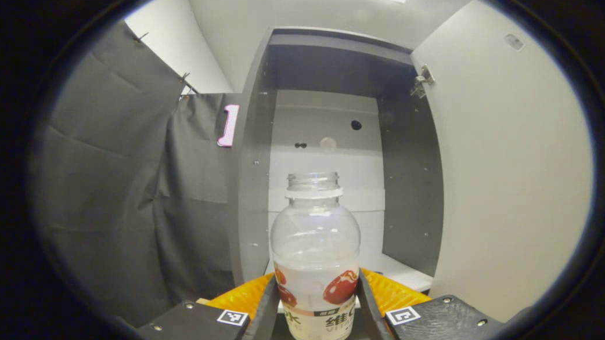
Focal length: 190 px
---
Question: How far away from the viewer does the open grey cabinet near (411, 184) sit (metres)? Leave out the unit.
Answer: 0.416

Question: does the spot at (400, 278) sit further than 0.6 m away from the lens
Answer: No.

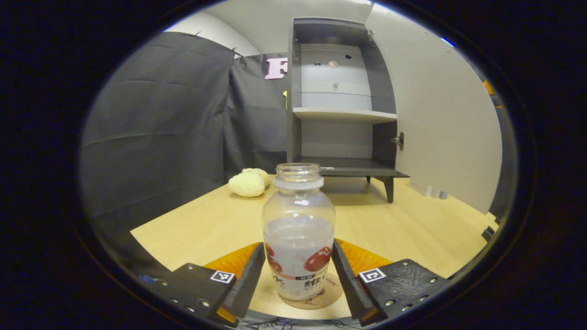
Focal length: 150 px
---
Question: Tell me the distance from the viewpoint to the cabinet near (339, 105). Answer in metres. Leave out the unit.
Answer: 0.667

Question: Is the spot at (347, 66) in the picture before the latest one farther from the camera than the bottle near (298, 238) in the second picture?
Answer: Yes.

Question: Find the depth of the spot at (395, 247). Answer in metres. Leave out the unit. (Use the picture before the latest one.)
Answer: 0.450

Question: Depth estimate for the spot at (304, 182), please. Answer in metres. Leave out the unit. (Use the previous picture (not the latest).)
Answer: 0.112

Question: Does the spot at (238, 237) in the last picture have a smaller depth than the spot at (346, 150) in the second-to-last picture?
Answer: Yes.

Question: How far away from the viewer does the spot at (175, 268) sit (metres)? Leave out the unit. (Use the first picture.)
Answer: 0.743

